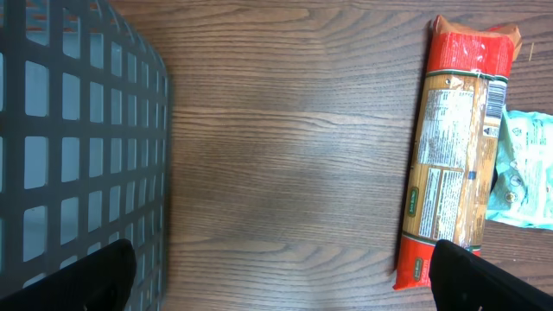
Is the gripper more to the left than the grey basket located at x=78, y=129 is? Nope
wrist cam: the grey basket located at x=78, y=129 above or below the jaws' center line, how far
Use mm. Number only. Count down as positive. -7
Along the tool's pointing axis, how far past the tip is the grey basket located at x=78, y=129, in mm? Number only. 103
